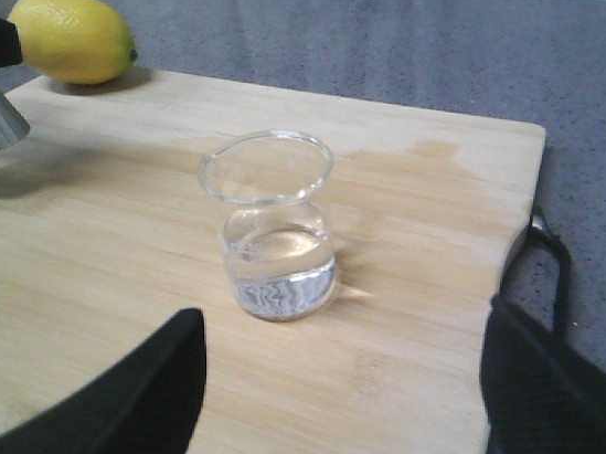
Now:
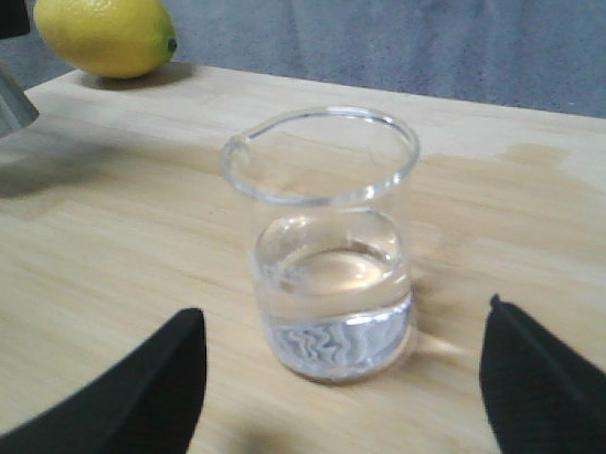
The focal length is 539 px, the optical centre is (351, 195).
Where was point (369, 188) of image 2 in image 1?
[300, 190]
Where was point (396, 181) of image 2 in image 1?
[320, 183]
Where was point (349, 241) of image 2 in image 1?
[290, 223]
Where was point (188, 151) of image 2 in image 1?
[156, 152]
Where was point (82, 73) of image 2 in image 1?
[49, 79]
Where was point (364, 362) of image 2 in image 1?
[303, 306]
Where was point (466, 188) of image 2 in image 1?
[380, 178]
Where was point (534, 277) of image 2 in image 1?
[423, 243]
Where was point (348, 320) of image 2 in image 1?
[291, 278]
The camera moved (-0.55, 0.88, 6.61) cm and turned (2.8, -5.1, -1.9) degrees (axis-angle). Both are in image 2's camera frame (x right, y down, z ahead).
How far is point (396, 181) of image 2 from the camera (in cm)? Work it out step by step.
Match in image 1: (320, 183)
Lens distortion: small
With the camera's turn undone = (320, 183) rotated by (-2.8, 5.1, 1.9) degrees = (368, 209)
Disparity in x = 368 − 396 = -28 px
Pixels from centre = 368 − 351 = 17 px
Depth = (focal length × move right − pixels from centre × move ahead) / disparity = (539 × (-0.55) − 17 × 6.61) / (-28) = (-296.45 − 112.37) / (-28) = -408.82 / (-28) = 14.6 cm
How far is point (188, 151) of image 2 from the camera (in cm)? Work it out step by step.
Match in image 1: (156, 152)
Lens distortion: small
With the camera's turn undone = (156, 152) rotated by (-2.8, 5.1, 1.9) degrees = (210, 174)
Disparity in y = 174 − 151 = 23 px
Pixels from centre = 174 − 195 = -21 px
Depth = (focal length × move down − pixels from centre × move ahead) / disparity = (539 × 0.88 − (-21) × 6.61) / 23 = (474.32 − (-138.81)) / 23 = 613.13 / 23 = 26.7 cm
